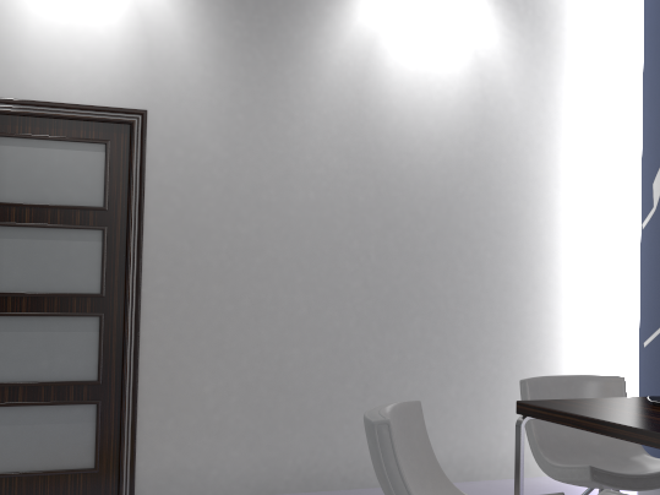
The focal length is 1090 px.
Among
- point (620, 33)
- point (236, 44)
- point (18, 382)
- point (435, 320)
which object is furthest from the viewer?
point (620, 33)

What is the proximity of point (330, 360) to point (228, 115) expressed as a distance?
4.84 feet

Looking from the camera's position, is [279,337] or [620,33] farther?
[620,33]

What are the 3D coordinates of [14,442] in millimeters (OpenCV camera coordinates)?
(-1575, 978, 5620)

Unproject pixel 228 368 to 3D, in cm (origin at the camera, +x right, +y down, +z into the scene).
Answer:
(-55, 65, 596)

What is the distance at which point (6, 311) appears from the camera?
5.60m

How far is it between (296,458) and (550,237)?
2.07m

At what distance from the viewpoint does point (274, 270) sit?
19.9 ft

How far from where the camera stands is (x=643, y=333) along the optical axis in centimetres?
649

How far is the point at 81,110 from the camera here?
18.7 feet

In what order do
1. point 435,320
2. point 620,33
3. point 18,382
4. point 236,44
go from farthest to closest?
1. point 620,33
2. point 435,320
3. point 236,44
4. point 18,382

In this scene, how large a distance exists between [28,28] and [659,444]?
394 cm

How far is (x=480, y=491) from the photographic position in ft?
20.2

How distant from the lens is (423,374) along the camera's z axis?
6.36 m

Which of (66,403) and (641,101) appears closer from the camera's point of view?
(66,403)

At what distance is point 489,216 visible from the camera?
652 centimetres

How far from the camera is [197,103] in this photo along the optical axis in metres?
5.93

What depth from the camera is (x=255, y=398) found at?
6.01m

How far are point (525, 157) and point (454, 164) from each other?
496 millimetres

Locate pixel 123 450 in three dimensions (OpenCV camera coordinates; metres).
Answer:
(-1.06, 1.05, 5.75)

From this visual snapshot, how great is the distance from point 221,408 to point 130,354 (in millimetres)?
572

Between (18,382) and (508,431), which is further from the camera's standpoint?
(508,431)

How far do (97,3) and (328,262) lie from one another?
1857 mm
